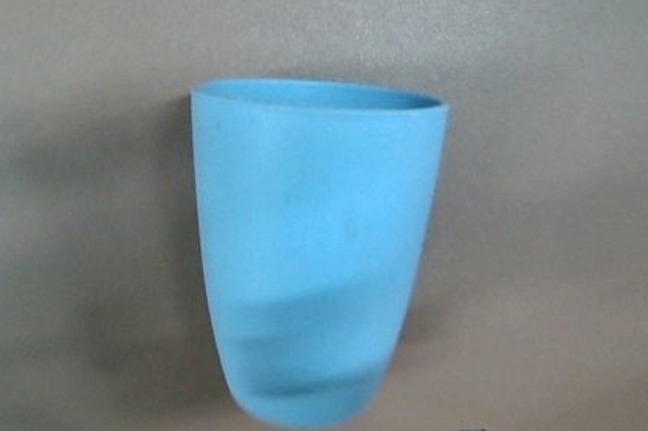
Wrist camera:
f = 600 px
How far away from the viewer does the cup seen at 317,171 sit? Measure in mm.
Around 161 millimeters.

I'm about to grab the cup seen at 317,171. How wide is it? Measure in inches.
Around 2.7 inches.

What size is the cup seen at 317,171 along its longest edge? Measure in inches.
Around 4.5 inches.

